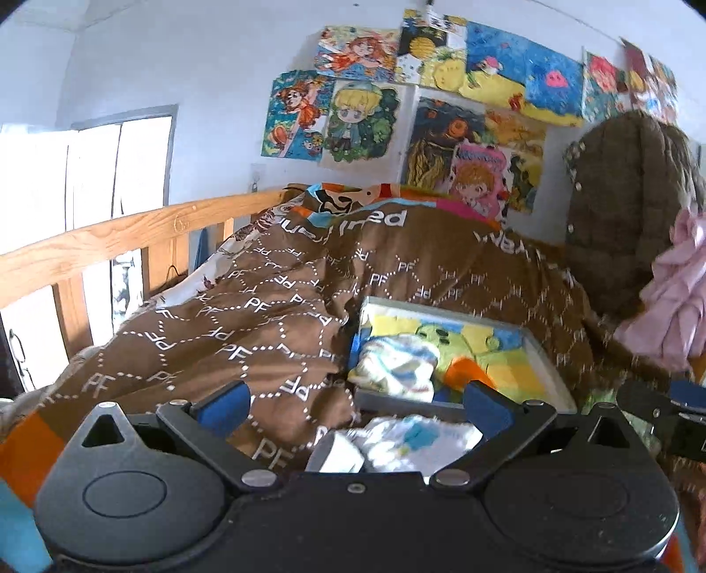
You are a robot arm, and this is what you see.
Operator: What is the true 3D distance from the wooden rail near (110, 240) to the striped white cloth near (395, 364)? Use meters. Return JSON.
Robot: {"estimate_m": 0.440}
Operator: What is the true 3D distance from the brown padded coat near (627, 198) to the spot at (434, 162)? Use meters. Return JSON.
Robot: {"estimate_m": 0.694}
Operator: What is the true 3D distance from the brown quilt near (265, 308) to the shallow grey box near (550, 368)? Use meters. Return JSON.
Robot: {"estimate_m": 0.499}
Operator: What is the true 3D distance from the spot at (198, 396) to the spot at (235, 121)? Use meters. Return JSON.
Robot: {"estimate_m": 1.274}
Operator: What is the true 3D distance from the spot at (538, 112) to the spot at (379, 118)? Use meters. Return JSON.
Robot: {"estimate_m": 0.625}
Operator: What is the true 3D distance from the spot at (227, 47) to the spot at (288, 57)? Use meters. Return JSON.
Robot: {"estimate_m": 0.317}
